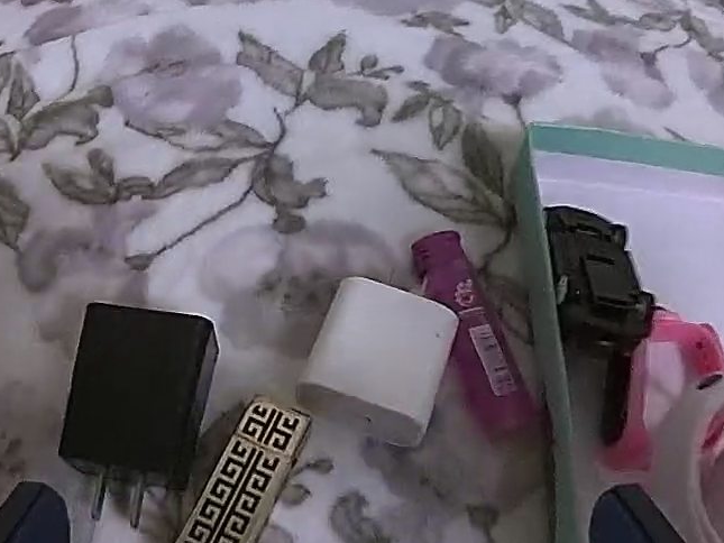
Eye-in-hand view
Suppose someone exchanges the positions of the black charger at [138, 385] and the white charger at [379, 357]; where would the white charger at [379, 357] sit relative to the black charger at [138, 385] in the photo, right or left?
Left.
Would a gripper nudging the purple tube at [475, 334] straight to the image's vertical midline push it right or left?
Left.
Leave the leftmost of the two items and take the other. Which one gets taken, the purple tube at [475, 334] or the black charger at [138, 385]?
The purple tube.
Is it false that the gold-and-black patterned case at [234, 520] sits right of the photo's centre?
Yes.
